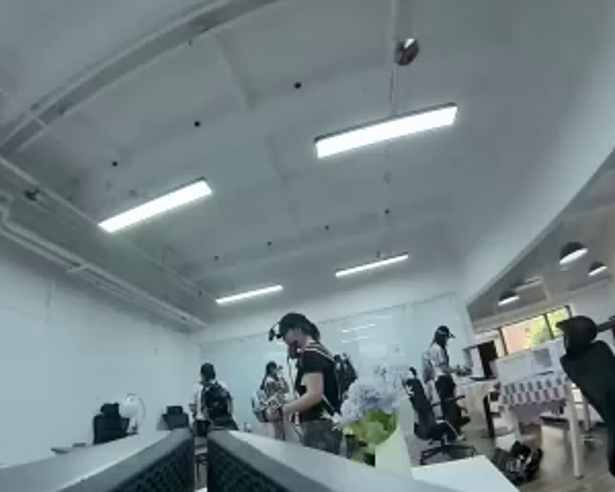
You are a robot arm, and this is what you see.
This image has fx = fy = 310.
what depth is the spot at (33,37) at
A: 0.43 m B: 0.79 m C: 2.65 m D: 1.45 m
D
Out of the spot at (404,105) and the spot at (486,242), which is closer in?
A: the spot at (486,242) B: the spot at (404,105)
B
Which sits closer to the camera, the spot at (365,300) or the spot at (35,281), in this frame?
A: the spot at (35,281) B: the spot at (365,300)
A
